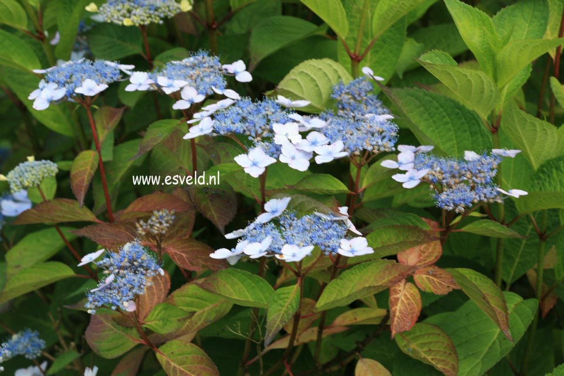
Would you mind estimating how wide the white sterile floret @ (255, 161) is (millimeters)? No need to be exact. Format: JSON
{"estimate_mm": 25}
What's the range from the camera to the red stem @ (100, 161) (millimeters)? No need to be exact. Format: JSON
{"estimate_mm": 754}
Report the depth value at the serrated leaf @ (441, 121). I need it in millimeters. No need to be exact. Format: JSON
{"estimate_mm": 749}
